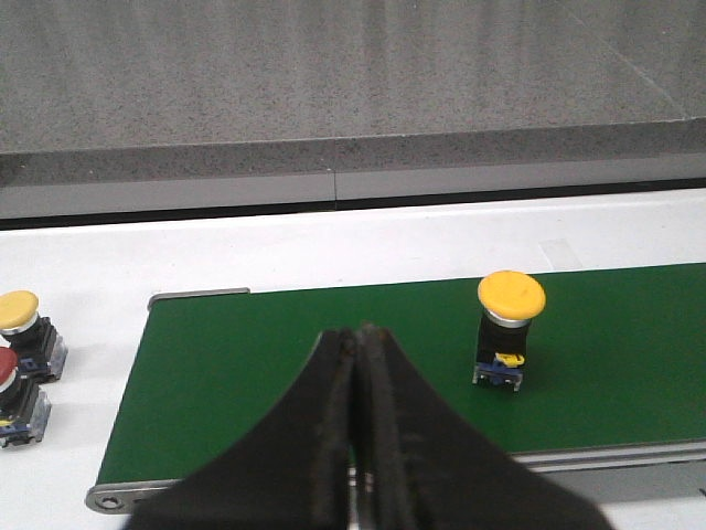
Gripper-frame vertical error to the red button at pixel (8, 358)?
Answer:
For the arm to point straight at the red button at pixel (8, 358), its up/down shift in the gripper frame is 136 mm down.
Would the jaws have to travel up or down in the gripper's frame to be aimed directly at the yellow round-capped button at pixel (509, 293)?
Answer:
To aim directly at the yellow round-capped button at pixel (509, 293), the end effector must shift, in its own frame, down.
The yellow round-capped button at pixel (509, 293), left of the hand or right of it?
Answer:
The yellow round-capped button at pixel (509, 293)? right.
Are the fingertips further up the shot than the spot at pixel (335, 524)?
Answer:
Yes.
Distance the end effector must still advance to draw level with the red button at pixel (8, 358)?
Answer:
About 234 mm.
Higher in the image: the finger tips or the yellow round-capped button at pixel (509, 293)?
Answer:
The yellow round-capped button at pixel (509, 293) is higher in the image.
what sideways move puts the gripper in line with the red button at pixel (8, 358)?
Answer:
For the red button at pixel (8, 358): 236 mm to the left.
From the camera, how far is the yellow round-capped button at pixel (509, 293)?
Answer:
Somewhere near 328 mm.
